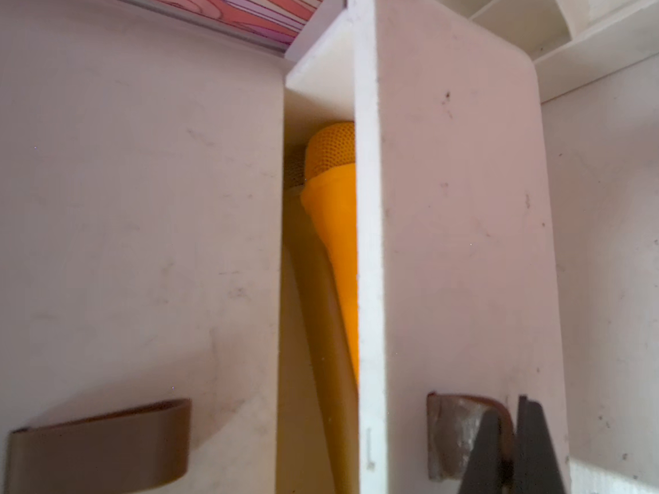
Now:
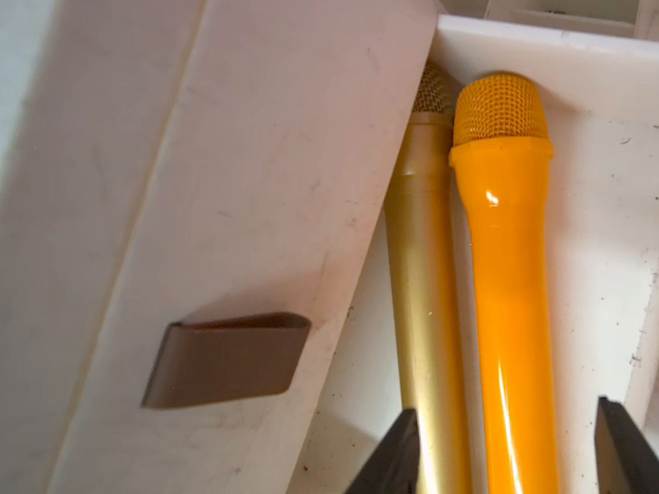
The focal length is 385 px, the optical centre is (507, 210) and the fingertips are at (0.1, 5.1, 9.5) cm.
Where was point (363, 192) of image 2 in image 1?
[242, 260]
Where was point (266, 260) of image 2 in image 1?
[120, 349]
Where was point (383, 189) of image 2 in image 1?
[273, 250]
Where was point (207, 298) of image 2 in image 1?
[55, 399]
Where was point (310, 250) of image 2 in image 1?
[186, 330]
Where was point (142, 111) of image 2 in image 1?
out of view
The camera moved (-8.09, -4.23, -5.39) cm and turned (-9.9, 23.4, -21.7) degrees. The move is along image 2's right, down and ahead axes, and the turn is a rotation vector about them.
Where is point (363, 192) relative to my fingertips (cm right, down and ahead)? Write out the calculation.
In image 1: (242, 260)
Lens distortion: small
Corrected for the turn = (242, 260) rotated by (9.9, -23.4, 21.7) degrees = (-99, 1)
Shift in x = -99 - 363 = -462 px
Pixels from centre = -99 - 507 = -606 px
Depth = (focal length * move right - pixels from centre * move ahead) / shift = (385 * (-8.09) - (-606) * (-5.39)) / (-462) = (-3114.65 - 3266.34) / (-462) = -6380.99 / (-462) = 13.8 cm
Right of the camera = (x - centre x) * depth / focal length = (363 - 507) * 13.8 / 385 = -5.2 cm
Down from the camera = (y - centre y) * depth / focal length = (192 - 210) * 13.8 / 385 = -0.6 cm
From the fingertips = (right, down, depth) - fingertips = (-5.2, -0.6, 13.8) - (0.1, 5.1, 9.5) = (-5.3, -5.7, 4.3) cm
Would closing now pinch that exact spot? no
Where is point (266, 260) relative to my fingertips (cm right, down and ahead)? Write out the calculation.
In image 1: (120, 349)
Lens distortion: small
Corrected for the turn = (120, 349) rotated by (9.9, -23.4, 21.7) degrees = (-498, 37)
Shift in x = -498 - 266 = -764 px
Pixels from centre = -498 - 507 = -1005 px
Depth = (focal length * move right - pixels from centre * move ahead) / shift = (385 * (-8.09) - (-1005) * (-5.39)) / (-764) = (-3114.65 - 5416.95) / (-764) = -8531.6 / (-764) = 11.2 cm
Right of the camera = (x - centre x) * depth / focal length = (266 - 507) * 11.2 / 385 = -7.0 cm
Down from the camera = (y - centre y) * depth / focal length = (260 - 210) * 11.2 / 385 = 1.5 cm
From the fingertips = (right, down, depth) - fingertips = (-7.0, 1.5, 11.2) - (0.1, 5.1, 9.5) = (-7.1, -3.6, 1.7) cm
Would closing now pinch that exact spot? no
